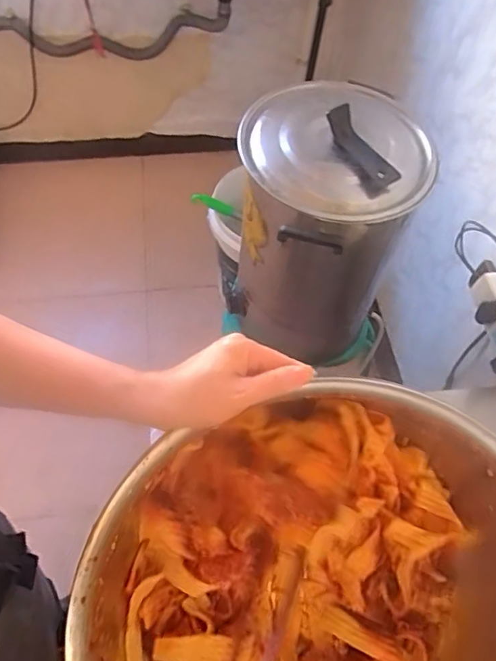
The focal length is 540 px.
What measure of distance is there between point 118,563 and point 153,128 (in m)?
1.520

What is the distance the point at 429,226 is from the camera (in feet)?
3.556

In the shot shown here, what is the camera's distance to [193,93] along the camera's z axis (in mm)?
1654

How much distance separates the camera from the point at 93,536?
0.395 m

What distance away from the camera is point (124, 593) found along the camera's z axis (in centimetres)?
48.5

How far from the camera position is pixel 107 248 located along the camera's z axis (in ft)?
6.600

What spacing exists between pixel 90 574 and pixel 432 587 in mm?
329

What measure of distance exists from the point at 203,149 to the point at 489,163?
3.773 ft

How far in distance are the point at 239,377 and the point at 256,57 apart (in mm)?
1471

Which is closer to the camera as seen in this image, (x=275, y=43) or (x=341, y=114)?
(x=341, y=114)

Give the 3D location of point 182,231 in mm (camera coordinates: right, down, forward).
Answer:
(-244, -370, 1950)

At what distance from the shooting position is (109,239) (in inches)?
79.03

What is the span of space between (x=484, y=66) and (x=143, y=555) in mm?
850

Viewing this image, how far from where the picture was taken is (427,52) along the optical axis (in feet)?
3.334

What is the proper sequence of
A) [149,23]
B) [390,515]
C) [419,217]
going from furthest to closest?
[149,23], [419,217], [390,515]

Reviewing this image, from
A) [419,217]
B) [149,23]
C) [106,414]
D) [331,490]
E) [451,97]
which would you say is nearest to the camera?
[106,414]

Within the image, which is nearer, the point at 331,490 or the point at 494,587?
the point at 331,490

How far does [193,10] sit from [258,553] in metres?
1.401

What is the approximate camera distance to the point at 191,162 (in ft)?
6.103

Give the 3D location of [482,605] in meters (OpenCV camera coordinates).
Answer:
(0.225, 0.263, 0.544)

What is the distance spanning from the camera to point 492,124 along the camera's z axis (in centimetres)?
83.4

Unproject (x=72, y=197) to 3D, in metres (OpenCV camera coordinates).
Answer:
(-0.667, -0.510, 1.994)

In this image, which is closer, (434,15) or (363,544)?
(363,544)
